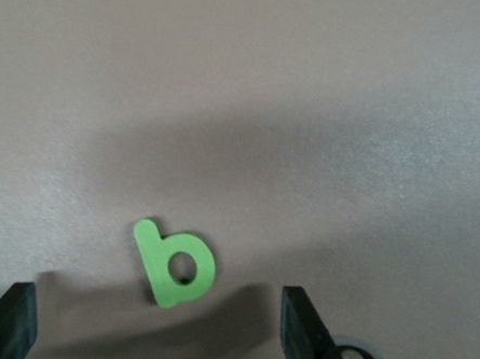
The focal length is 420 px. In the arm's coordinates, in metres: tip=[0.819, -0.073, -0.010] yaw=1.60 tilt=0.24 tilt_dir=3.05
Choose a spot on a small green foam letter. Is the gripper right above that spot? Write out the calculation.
Small green foam letter: at (156, 248)
Spot straight below the gripper: (159, 306)
Offset right in the picture ≈ 0.000 m
Offset up in the picture ≈ 0.024 m
Picture right, in the arm's axes = (cos(yaw), sin(yaw)) = (cos(1.60), sin(1.60)) = (-0.029, 1.000)
Picture up, in the arm's axes = (-sin(yaw), cos(yaw)) = (-1.000, -0.029)
Move = offset right × picture right + offset up × picture up = 0.000 × (-0.029, 1.000) + 0.024 × (-1.000, -0.029) = (-0.024, -0.001) m
Goal = tip + move = (0.819, -0.073) + (-0.024, -0.001) = (0.795, -0.074) m
Length of the move = √((-0.024)² + (-0.001)²) = 0.024 m
Lined up (within 0.02 m)? 0.024 ≥ 0.02, so no
